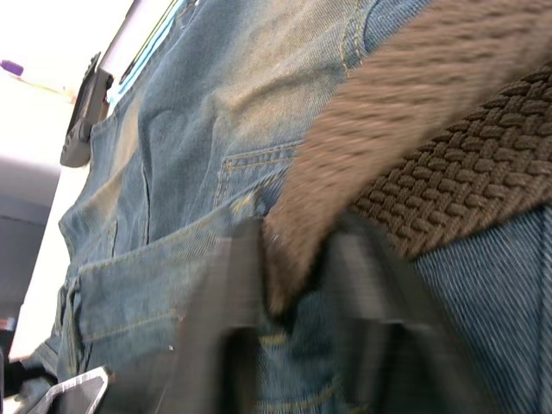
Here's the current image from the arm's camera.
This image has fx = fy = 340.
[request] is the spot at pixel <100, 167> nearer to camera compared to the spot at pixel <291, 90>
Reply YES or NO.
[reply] NO.
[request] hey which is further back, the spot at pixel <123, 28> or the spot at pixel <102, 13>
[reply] spot at pixel <102, 13>
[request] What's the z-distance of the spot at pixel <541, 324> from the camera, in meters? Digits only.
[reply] 0.068
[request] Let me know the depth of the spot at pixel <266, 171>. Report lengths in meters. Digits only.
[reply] 0.162
